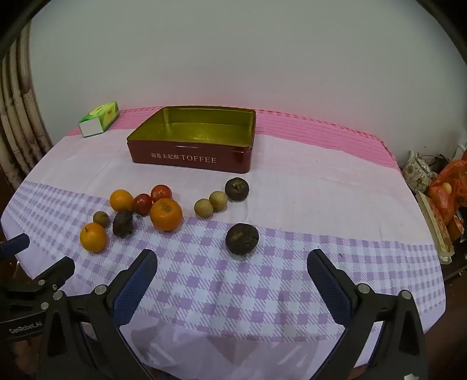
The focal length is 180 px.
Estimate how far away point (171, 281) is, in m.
0.174
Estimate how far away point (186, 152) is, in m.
0.278
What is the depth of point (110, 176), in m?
0.285
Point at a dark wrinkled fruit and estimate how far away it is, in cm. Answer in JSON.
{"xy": [242, 238], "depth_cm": 18.7}
